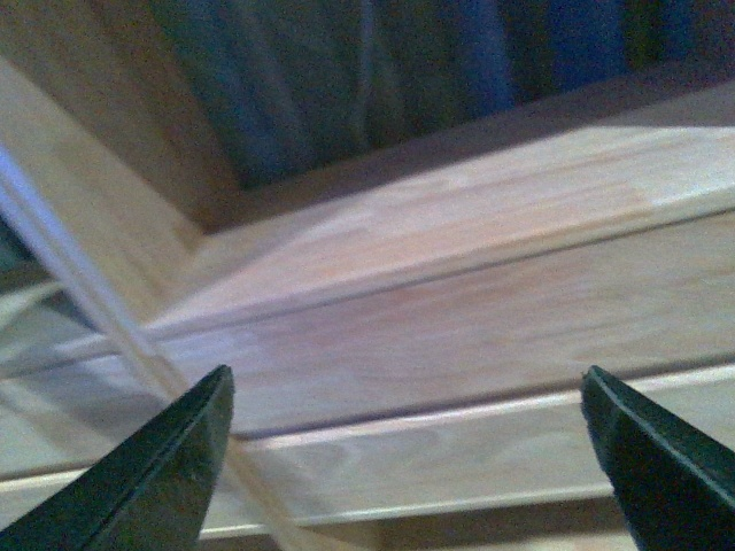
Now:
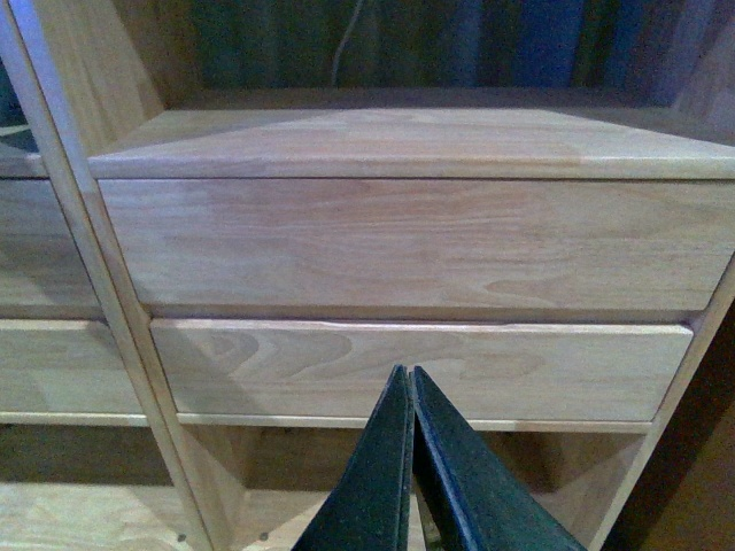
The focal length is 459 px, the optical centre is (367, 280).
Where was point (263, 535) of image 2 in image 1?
out of view
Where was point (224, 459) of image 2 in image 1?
[352, 533]
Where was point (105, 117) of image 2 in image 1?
[150, 281]
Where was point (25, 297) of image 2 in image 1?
hidden
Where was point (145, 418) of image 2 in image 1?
[262, 526]
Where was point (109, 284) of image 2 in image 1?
hidden
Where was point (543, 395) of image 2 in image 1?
hidden
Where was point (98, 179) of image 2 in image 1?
[156, 343]
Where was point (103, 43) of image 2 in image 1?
[132, 213]
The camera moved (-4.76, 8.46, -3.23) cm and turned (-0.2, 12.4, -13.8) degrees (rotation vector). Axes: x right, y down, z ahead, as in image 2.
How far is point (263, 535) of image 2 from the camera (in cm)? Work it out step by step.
Match in image 1: out of view, so can't triangulate
Estimated depth ≈ 83.6 cm
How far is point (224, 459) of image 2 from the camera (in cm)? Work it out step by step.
Match in image 1: (352, 533)
Lens distortion: small
Corrected for the turn = (352, 533) rotated by (0.2, -12.4, 13.8) degrees = (188, 519)
Disparity in y = 519 - 459 = 60 px
Pixels from centre = 519 - 280 = 239 px
Depth = (focal length · move down - pixels from centre · move ahead) / disparity = (459 · 8.46 - 239 · (-3.23)) / 60 = (3883.14 - (-771.97)) / 60 = 4655.11 / 60 = 77.6 cm
